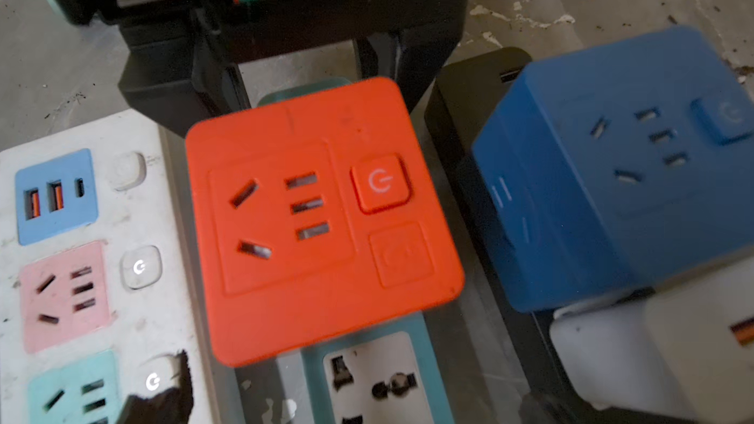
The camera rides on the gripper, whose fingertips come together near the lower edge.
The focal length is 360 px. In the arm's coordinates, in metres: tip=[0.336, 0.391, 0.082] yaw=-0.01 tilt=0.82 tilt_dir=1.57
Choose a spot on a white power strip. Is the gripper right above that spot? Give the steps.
White power strip: at (148, 324)
Where the gripper would land: (348, 392)
Gap right in the picture ≈ -0.078 m
Gap up in the picture ≈ 0.021 m
Picture right, in the arm's axes = (cos(yaw), sin(yaw)) = (cos(-0.01), sin(-0.01)) = (1.000, -0.010)
Picture up, in the arm's axes = (-sin(yaw), cos(yaw)) = (0.010, 1.000)
Move = gap right * picture right + gap up * picture up = -0.078 * (1.000, -0.010) + 0.021 * (0.010, 1.000) = (-0.078, 0.022) m
New position = tip + move = (0.336, 0.391) + (-0.078, 0.022) = (0.258, 0.413) m
Length of the move = sqrt((-0.078)^2 + 0.022^2) = 0.081 m
Lined up (within 0.02 m)? 0.081 >= 0.02, so no
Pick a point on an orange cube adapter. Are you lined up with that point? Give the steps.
Orange cube adapter: at (324, 238)
Where the gripper would land: (348, 392)
Gap right in the picture ≈ -0.006 m
Gap up in the picture ≈ 0.037 m
Picture right, in the arm's axes = (cos(yaw), sin(yaw)) = (cos(-0.01), sin(-0.01)) = (1.000, -0.010)
Picture up, in the arm's axes = (-sin(yaw), cos(yaw)) = (0.010, 1.000)
Move = gap right * picture right + gap up * picture up = -0.006 * (1.000, -0.010) + 0.037 * (0.010, 1.000) = (-0.006, 0.037) m
New position = tip + move = (0.336, 0.391) + (-0.006, 0.037) = (0.330, 0.428) m
Length of the move = sqrt((-0.006)^2 + 0.037^2) = 0.037 m
Lined up (within 0.02 m)? 0.037 >= 0.02, so no
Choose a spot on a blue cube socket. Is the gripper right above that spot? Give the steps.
Blue cube socket: at (640, 171)
Where the gripper would land: (348, 392)
Gap right in the picture ≈ 0.070 m
Gap up in the picture ≈ 0.053 m
Picture right, in the arm's axes = (cos(yaw), sin(yaw)) = (cos(-0.01), sin(-0.01)) = (1.000, -0.010)
Picture up, in the arm's axes = (-sin(yaw), cos(yaw)) = (0.010, 1.000)
Move = gap right * picture right + gap up * picture up = 0.070 * (1.000, -0.010) + 0.053 * (0.010, 1.000) = (0.071, 0.052) m
New position = tip + move = (0.336, 0.391) + (0.071, 0.052) = (0.407, 0.443) m
Length of the move = sqrt(0.071^2 + 0.052^2) = 0.088 m
Lined up (within 0.02 m)? 0.088 >= 0.02, so no
